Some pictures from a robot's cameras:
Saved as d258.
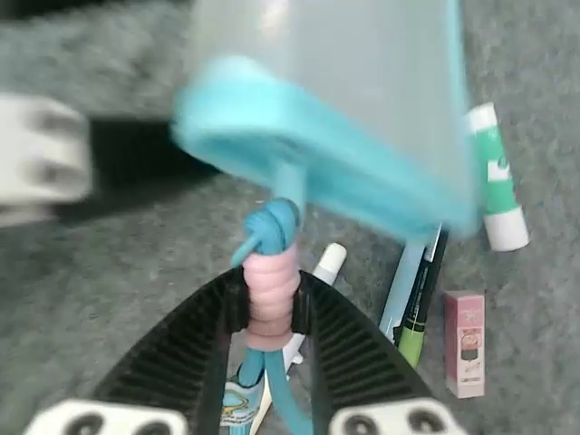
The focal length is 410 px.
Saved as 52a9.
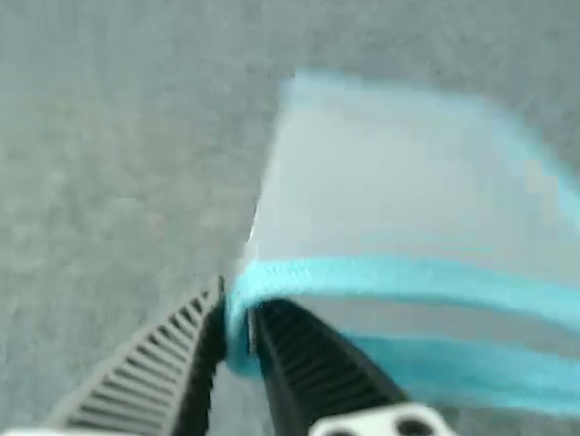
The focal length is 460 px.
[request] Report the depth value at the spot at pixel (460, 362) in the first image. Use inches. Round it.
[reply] Seen from the camera, the spot at pixel (460, 362) in the first image lies at a depth of 9 inches.
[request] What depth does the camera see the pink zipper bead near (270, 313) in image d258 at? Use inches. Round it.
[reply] The distance between the lens and the pink zipper bead near (270, 313) in image d258 is 5 inches.
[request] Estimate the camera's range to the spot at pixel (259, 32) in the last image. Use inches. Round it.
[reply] The range from the camera to the spot at pixel (259, 32) in the last image is 12 inches.
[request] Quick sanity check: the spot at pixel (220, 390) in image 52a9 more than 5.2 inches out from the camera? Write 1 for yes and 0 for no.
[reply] 1
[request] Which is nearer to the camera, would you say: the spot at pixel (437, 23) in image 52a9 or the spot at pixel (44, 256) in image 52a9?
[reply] Looking at the spot at pixel (437, 23) in image 52a9 and the spot at pixel (44, 256) in image 52a9, the camera sits closer to the spot at pixel (44, 256) in image 52a9.
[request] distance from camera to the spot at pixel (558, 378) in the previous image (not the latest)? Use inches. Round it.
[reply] Relative to the camera, the spot at pixel (558, 378) in the previous image (not the latest) sits at a depth of 10 inches.
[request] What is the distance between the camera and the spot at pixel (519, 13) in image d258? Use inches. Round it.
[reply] The scene depth at the spot at pixel (519, 13) in image d258 is 9 inches.
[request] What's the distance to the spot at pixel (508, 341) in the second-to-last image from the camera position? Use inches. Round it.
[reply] The spot at pixel (508, 341) in the second-to-last image lies at roughly 10 inches from the camera.
